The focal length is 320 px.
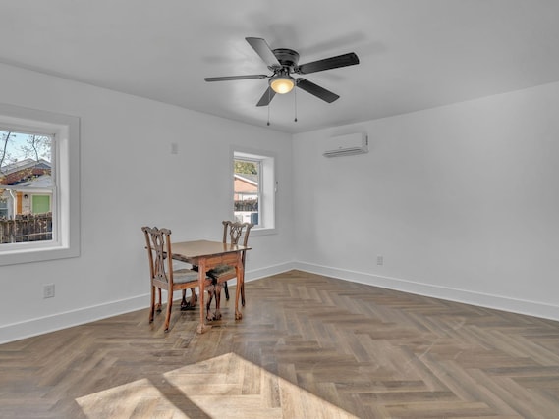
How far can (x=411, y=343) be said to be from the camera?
105 inches

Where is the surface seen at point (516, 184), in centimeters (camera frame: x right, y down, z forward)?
(252, -26, 341)

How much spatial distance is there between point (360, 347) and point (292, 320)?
0.79m

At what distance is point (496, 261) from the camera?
140 inches

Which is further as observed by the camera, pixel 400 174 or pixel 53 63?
pixel 400 174

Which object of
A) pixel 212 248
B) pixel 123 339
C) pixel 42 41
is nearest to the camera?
pixel 42 41

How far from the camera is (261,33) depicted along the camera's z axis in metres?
2.22

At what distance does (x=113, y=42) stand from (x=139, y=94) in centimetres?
115

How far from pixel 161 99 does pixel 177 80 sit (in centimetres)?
65

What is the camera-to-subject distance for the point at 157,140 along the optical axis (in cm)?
369

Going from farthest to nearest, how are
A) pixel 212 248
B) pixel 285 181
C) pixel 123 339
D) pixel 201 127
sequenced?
pixel 285 181 → pixel 201 127 → pixel 212 248 → pixel 123 339

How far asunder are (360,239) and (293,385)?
2.93 m

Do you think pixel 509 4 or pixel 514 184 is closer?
pixel 509 4

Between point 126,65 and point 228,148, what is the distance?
1.87 m

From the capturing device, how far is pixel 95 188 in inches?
126

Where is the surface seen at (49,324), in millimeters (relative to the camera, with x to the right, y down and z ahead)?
(-2104, 1051, 2870)

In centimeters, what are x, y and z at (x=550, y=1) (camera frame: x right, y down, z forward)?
(161, -124, 191)

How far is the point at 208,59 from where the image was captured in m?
2.62

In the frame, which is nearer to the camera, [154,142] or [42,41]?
[42,41]

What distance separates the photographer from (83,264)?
312 centimetres

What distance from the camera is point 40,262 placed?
113 inches

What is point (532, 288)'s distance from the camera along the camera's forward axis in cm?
334

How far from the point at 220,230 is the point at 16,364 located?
8.15 ft
